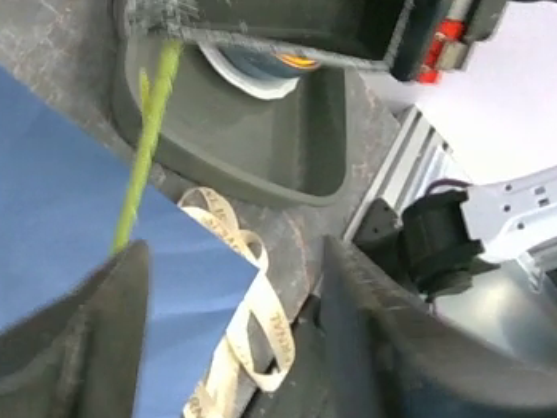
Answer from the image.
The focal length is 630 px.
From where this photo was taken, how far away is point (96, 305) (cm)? ~9.6 cm
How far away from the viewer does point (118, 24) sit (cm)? ~16.0 cm
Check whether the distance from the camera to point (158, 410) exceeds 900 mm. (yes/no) No
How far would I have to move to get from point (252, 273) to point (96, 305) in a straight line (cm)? ~42.5 cm
